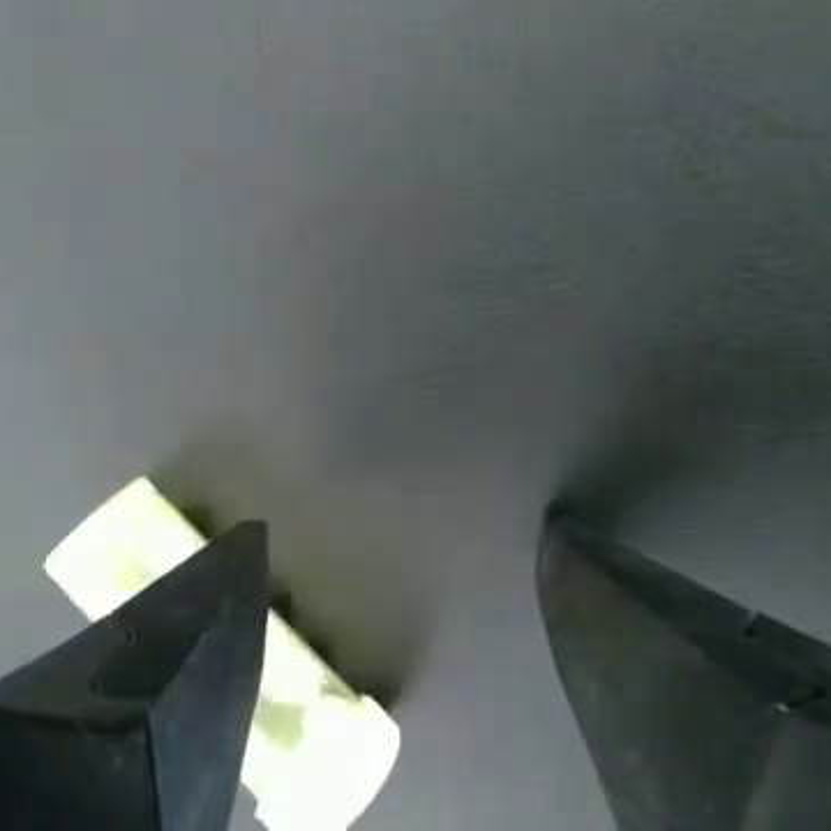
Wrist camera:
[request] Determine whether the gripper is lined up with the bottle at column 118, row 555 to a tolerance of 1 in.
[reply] No.
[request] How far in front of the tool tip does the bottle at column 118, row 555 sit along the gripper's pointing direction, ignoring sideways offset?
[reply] 5 mm.
